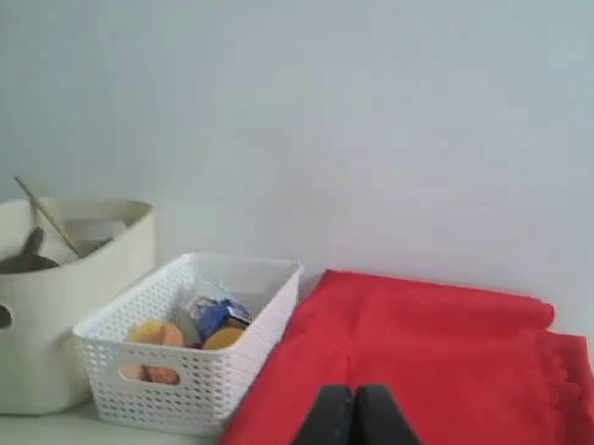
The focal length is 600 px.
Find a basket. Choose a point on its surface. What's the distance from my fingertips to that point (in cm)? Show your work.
Where the fingertips would meet: pixel (357, 430), depth ≈ 12.0 cm
Basket: pixel (196, 406), depth ≈ 50.6 cm
Forward = object depth - fingertip depth = 50.6 - 12.0 = 38.6 cm
Right of the fingertips ≈ -13.0 cm
Down from the fingertips ≈ 8.8 cm
Total distance = sqrt(forward^2 + right^2 + down^2) = sqrt(38.6^2 + (-13.0)^2 + 8.8^2) = 41.7 cm
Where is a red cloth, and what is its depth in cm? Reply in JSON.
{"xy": [494, 391], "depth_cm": 57.3}
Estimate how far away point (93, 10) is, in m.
0.636
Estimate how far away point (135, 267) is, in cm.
62.3
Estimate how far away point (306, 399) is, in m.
0.535
